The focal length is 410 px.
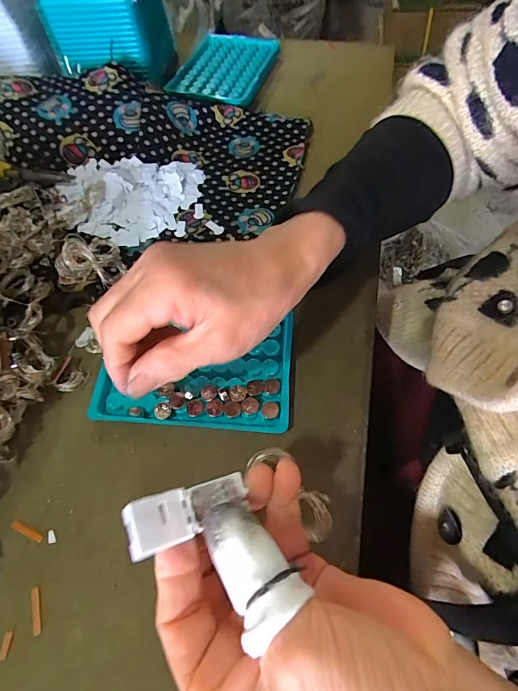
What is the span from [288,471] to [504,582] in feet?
0.509

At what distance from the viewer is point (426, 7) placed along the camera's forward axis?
133.7 centimetres

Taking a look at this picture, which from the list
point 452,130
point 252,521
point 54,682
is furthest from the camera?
point 452,130

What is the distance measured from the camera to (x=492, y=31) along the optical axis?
0.242 m

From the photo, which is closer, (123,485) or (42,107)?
(123,485)

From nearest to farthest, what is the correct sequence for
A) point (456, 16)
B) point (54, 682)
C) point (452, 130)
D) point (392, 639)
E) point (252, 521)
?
point (392, 639)
point (252, 521)
point (54, 682)
point (452, 130)
point (456, 16)

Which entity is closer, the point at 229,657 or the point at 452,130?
the point at 229,657

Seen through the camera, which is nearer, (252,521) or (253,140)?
(252,521)

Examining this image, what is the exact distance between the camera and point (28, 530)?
0.245 m

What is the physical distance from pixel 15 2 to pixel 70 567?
0.484 metres

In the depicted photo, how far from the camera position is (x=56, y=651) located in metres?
0.217

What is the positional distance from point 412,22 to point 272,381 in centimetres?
166.2

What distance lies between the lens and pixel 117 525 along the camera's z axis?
0.811 ft

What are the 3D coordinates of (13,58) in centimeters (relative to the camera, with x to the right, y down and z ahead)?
(-25.0, -29.2, 40.5)

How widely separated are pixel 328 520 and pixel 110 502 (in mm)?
133

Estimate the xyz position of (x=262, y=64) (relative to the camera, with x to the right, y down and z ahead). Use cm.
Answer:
(0.4, -32.2, 45.9)

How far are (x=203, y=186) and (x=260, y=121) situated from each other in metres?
0.106

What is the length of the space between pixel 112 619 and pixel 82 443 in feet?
0.338

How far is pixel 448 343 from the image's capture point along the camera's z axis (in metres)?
0.235

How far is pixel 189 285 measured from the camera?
0.194 metres

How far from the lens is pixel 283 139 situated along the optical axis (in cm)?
40.7

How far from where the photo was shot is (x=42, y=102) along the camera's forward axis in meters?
0.375

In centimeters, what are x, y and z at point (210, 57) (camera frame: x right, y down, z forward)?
(-5.8, -34.2, 47.4)
